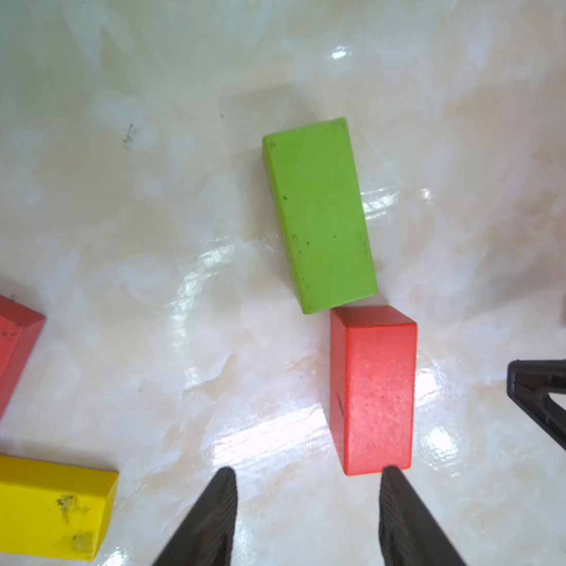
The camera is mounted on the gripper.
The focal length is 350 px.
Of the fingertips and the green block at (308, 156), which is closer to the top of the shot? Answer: The green block at (308, 156)
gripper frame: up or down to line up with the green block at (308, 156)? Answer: Up
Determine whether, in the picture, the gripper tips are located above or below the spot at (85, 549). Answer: Above
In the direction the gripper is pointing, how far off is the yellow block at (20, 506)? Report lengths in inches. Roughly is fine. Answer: ~1 in
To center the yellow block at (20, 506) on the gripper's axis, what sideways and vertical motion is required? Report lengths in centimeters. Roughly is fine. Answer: Left: 12 cm and down: 5 cm
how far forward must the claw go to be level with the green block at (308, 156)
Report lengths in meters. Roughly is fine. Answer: ~0.06 m
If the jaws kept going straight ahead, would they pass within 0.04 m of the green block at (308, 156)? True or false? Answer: False
